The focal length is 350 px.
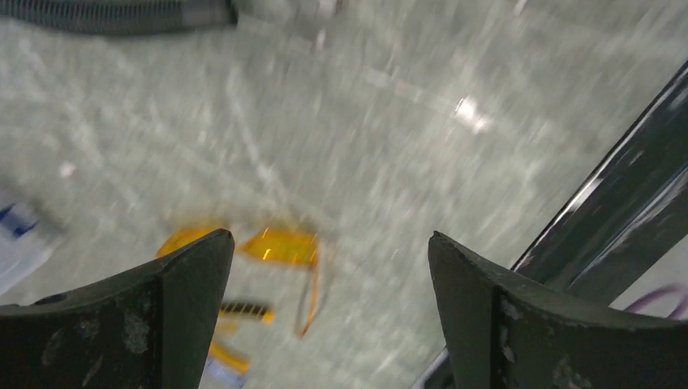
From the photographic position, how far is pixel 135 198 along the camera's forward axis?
33.0cm

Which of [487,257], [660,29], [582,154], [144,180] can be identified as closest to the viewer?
[660,29]

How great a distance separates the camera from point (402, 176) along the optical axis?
309mm

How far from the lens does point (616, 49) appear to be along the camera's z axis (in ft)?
0.829

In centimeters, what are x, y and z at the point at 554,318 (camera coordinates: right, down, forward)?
(3.8, 2.2, 6.2)

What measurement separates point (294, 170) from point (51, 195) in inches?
9.39

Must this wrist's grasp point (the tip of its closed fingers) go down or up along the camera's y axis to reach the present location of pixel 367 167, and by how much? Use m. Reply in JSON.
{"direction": "up", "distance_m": 0.043}

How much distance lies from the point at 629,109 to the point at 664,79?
2.9 centimetres

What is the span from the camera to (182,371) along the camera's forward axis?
104 mm

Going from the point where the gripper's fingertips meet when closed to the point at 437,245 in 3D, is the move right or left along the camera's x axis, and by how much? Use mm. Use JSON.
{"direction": "right", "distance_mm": 43}

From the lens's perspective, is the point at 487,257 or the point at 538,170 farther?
the point at 487,257

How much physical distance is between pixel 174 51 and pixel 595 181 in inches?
14.36

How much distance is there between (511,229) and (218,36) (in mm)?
304

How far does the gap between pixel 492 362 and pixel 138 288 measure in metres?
0.088

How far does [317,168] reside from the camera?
0.308 metres

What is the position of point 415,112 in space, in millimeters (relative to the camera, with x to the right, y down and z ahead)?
(58, -68, 281)

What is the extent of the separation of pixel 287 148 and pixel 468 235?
19.0 cm

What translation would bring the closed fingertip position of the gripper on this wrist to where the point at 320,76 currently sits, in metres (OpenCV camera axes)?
(-0.012, -0.110, 0.120)

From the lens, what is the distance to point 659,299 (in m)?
0.363

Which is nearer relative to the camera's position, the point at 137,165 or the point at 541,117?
the point at 541,117

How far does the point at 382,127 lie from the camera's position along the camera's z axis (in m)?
0.288

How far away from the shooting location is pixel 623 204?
1.027 ft

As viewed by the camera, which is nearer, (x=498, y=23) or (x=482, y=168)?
(x=498, y=23)

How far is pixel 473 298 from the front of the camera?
0.318ft

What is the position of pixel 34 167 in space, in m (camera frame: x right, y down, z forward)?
(-0.282, -0.027, 0.317)

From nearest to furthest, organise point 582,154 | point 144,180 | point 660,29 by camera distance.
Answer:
point 660,29, point 582,154, point 144,180

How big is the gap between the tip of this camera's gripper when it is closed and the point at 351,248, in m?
0.205
